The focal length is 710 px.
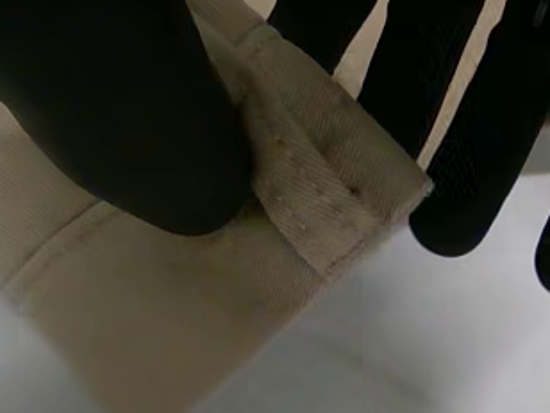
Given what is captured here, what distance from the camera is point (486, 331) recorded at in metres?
0.212

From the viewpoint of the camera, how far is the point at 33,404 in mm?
152

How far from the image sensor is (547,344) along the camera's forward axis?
0.220m

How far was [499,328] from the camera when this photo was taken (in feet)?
0.704

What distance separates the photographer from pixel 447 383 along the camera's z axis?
194mm

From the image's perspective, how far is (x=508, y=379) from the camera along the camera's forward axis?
0.671ft

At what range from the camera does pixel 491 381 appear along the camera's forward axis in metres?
0.202

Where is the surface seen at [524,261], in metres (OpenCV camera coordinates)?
(0.086, 0.019, 0.235)

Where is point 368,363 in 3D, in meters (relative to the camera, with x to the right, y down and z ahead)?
(0.026, 0.043, 0.188)

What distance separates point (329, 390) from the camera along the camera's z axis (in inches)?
7.01

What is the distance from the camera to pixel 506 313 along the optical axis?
8.62 inches
